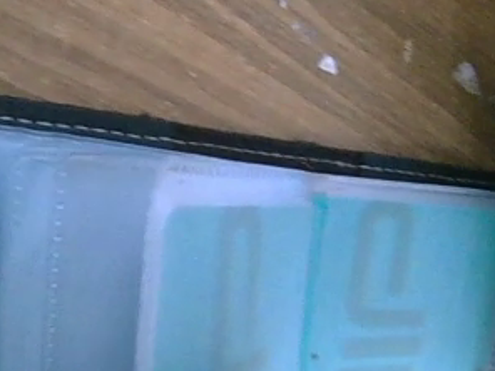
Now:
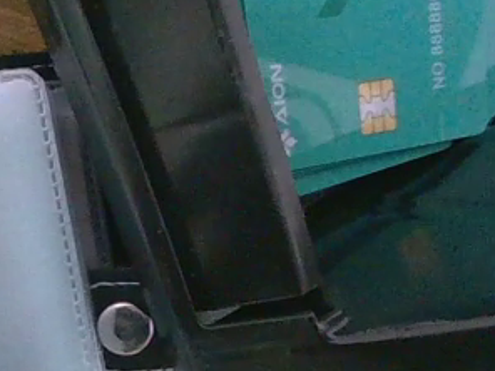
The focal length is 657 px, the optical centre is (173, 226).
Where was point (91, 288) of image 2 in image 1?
out of view
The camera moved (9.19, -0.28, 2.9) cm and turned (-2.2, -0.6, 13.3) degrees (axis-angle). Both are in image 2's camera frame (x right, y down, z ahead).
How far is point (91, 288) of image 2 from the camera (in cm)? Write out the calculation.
Same point in image 1: out of view, so can't triangulate
Depth by eye ≈ 11.3 cm
